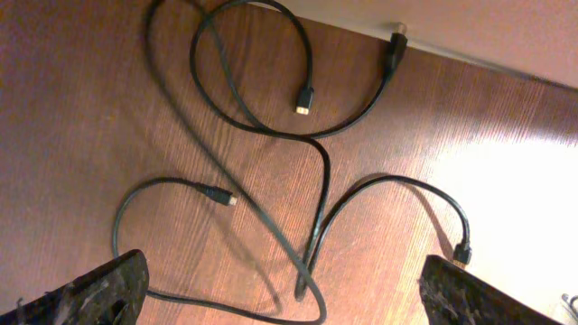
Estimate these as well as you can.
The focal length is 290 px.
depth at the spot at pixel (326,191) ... 31.8 cm
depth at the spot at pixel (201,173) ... 32.7 cm
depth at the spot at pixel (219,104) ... 31.9 cm
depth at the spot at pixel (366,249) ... 32.1 cm
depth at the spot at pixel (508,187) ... 30.6 cm
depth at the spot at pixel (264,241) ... 32.8 cm
